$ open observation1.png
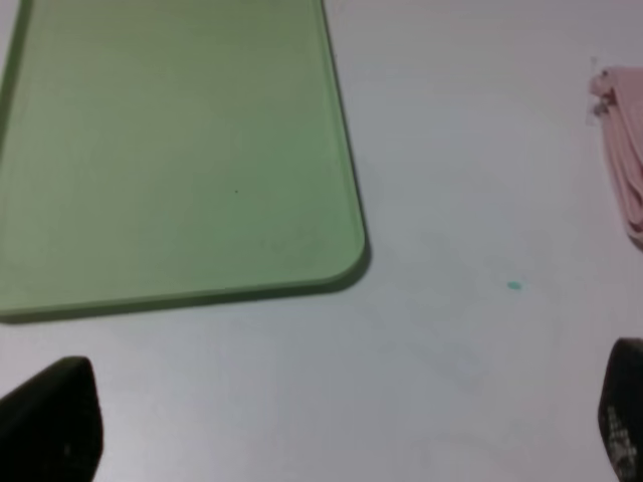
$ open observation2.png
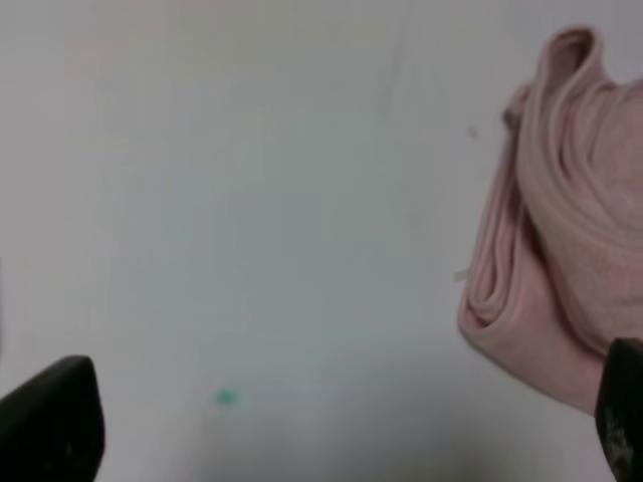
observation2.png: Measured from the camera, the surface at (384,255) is 32.9 cm away.
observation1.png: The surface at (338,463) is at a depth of 34.8 cm.
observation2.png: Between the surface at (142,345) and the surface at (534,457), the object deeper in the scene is the surface at (534,457).
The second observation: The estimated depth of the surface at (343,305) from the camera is 31.5 cm.
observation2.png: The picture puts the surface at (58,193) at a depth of 27.7 cm.
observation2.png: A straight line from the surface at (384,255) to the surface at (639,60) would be 25.1 cm long.
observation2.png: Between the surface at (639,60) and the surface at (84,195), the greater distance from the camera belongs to the surface at (639,60).
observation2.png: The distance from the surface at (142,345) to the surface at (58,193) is 7.8 cm.
